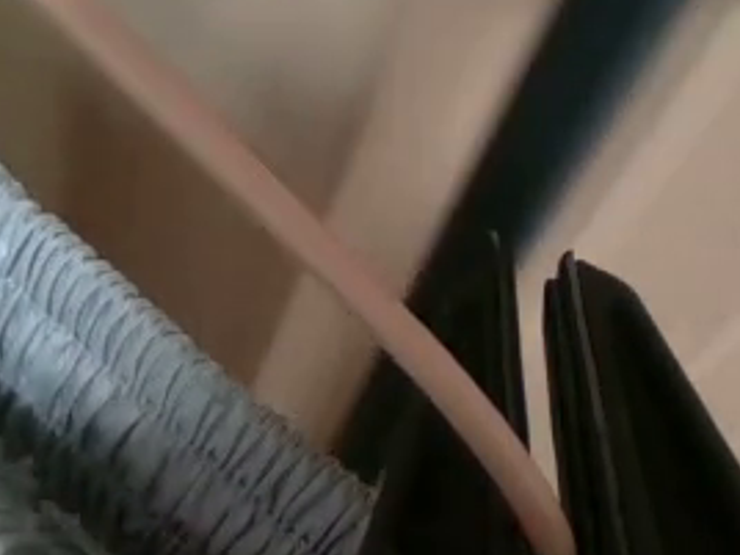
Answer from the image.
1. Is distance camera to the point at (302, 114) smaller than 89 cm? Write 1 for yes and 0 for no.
1
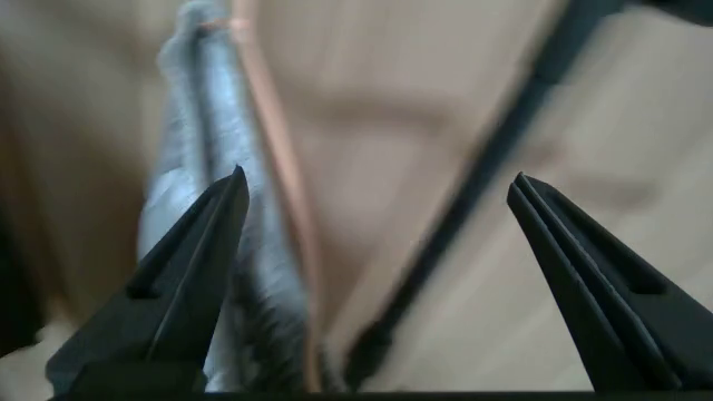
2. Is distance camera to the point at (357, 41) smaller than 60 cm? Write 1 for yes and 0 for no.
1
